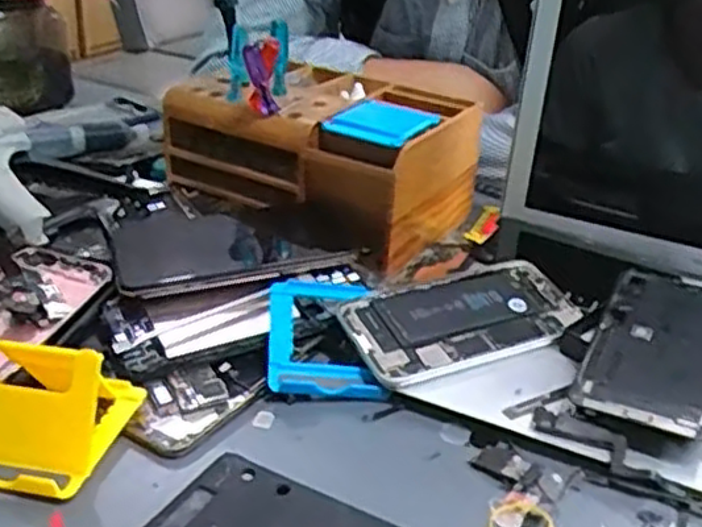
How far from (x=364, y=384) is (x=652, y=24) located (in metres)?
0.880

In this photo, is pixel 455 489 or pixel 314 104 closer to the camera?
pixel 455 489

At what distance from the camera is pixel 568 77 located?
1233 millimetres

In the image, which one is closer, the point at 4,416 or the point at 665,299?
the point at 4,416

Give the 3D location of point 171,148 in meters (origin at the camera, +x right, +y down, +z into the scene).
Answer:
(-0.136, -0.088, 0.637)

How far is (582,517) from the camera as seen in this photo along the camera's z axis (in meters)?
0.397

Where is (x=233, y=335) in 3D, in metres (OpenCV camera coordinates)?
(-0.070, 0.043, 0.497)

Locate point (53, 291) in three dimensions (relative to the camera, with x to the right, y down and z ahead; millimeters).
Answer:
(-180, 17, 509)

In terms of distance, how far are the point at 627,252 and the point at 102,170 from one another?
1.344ft

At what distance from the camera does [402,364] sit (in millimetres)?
473

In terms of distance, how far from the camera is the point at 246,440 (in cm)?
44.1

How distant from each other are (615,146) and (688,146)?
0.325 feet

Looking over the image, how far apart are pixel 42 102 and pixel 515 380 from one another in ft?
1.949

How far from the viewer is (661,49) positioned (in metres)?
1.125

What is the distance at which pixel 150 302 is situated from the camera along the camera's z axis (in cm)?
51.5

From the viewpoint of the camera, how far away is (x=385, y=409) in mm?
460

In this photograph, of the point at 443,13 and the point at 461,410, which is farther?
the point at 443,13

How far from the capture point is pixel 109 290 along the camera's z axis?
50.9cm

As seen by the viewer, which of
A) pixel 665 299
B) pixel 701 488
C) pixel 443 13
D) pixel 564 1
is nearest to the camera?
pixel 701 488

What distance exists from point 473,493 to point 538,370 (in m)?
0.096

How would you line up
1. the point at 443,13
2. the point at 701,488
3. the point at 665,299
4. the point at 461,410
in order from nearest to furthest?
the point at 701,488, the point at 461,410, the point at 665,299, the point at 443,13

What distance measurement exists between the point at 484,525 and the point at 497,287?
7.19 inches

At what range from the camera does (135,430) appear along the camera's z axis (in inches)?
17.25
